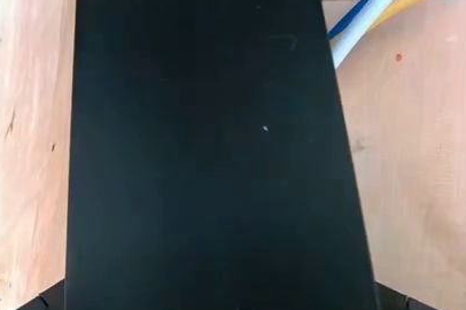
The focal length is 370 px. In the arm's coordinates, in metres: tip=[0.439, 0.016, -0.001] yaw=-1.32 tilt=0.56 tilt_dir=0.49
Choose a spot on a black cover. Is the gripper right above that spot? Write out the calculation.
Black cover: pixel (217, 241)
Going straight down, the gripper lands at: (215, 269)
Gap right in the image ≈ 0.003 m
Gap up in the image ≈ 0.004 m
Image right, in the arm's axes = (cos(yaw), sin(yaw)) = (cos(-1.32), sin(-1.32)) = (0.248, -0.969)
Image up, in the arm's axes = (-sin(yaw), cos(yaw)) = (0.969, 0.248)
Move = gap right × image right + gap up × image up = 0.003 × (0.248, -0.969) + 0.004 × (0.969, 0.248) = (0.005, -0.002) m
Goal = tip + move = (0.439, 0.016) + (0.005, -0.002) = (0.444, 0.014) m
Length of the move = √(0.005² + (-0.002)²) = 0.005 m
Lined up (within 0.02 m)? 0.005 < 0.02, so yes
